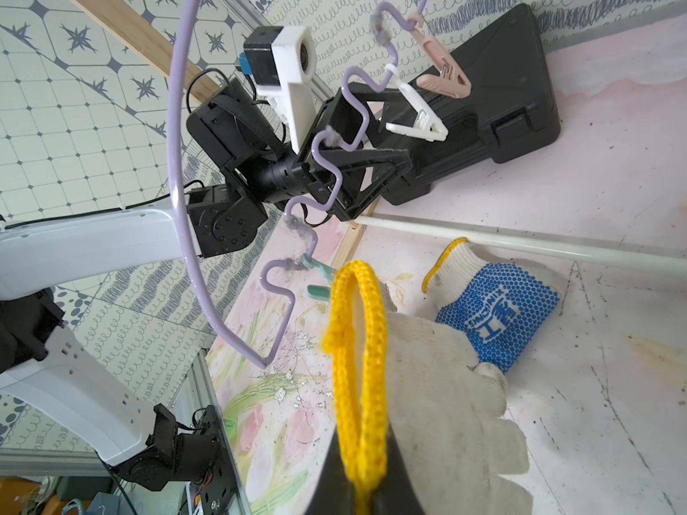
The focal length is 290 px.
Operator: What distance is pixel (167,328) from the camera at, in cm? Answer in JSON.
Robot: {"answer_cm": 73.5}
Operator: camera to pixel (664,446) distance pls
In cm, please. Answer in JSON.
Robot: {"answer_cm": 17.6}
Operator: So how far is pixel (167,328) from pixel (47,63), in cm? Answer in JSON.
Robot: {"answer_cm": 53.4}
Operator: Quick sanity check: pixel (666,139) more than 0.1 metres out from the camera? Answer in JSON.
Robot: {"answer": true}
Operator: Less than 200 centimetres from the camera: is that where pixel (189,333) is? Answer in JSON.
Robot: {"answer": true}
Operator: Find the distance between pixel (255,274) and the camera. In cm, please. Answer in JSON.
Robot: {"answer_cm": 73.9}
